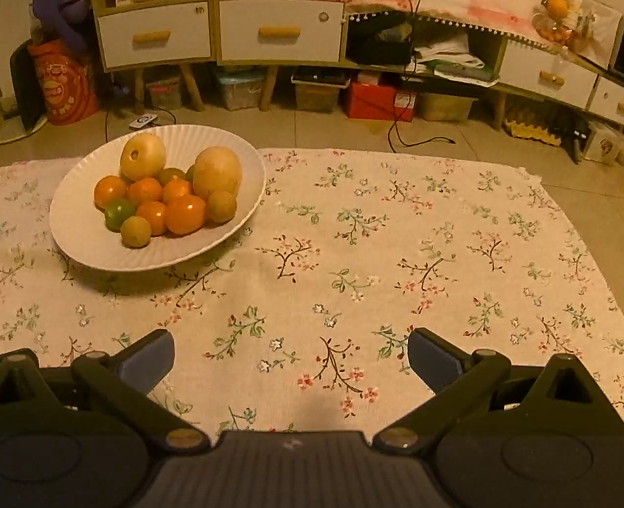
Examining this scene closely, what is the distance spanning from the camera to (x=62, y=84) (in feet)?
3.191

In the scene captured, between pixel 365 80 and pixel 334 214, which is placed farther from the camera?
pixel 365 80

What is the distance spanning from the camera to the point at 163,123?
3.529 feet

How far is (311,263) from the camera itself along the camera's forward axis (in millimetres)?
305

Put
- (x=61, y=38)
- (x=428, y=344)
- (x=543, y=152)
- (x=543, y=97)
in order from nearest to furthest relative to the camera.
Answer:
(x=428, y=344) < (x=61, y=38) < (x=543, y=97) < (x=543, y=152)

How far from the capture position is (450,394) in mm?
71

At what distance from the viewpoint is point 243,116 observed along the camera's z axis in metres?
1.128

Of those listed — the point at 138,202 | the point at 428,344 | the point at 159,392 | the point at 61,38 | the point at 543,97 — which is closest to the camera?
the point at 428,344

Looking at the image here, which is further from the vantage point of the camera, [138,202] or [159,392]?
[138,202]

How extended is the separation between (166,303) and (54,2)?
119.6cm

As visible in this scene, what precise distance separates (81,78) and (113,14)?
327mm

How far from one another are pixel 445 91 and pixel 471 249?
97.7 centimetres

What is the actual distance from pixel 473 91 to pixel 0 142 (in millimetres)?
1836

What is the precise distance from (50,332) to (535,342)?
40.7cm

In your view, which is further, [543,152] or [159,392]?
[543,152]

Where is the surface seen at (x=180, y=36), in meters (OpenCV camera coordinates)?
(-0.389, -0.654, 0.902)

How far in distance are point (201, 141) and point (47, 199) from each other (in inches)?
7.84

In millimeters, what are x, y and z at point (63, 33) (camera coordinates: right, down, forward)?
(-817, -738, 833)

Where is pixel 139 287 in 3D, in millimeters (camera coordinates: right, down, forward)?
(-144, 28, 280)

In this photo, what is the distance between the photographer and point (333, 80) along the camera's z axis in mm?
1067

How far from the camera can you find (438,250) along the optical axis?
0.328 meters

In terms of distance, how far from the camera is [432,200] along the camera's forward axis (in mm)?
376

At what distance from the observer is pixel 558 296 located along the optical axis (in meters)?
0.299
